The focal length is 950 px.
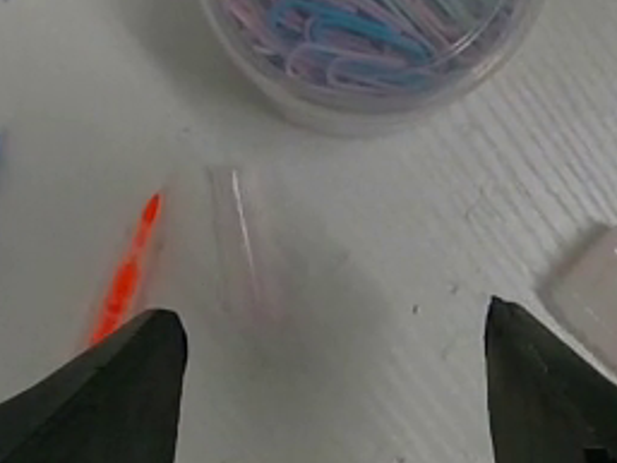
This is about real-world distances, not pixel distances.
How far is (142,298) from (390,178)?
0.058m

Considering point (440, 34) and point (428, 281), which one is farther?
point (428, 281)

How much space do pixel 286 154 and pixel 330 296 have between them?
0.103ft

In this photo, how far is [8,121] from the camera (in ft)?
0.660

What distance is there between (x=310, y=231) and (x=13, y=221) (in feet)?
0.204

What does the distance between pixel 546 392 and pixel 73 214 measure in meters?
0.126

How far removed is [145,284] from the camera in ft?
0.662

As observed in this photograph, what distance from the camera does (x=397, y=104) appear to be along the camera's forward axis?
0.155 metres

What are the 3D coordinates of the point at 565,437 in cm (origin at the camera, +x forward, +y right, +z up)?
(9.0, 2.5, -2.0)

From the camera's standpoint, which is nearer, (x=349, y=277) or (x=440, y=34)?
(x=440, y=34)

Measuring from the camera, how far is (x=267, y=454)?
0.667 feet

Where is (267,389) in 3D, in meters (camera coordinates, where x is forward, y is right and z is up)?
(0.203, -0.008, -0.033)

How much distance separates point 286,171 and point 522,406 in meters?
0.100

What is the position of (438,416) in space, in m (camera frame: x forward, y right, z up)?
(0.203, 0.028, -0.039)

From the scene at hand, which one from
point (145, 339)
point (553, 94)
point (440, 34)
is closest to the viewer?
point (145, 339)

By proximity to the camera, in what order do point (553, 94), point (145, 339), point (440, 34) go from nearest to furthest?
point (145, 339) → point (440, 34) → point (553, 94)

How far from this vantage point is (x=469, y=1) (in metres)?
0.152

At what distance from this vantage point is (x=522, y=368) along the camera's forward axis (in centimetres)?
11.3

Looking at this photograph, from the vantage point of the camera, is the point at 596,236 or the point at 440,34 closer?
the point at 440,34

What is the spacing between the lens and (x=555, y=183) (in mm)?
200

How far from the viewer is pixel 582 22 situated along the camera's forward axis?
0.199m

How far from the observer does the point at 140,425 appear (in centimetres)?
12.1

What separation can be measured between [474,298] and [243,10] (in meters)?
0.083
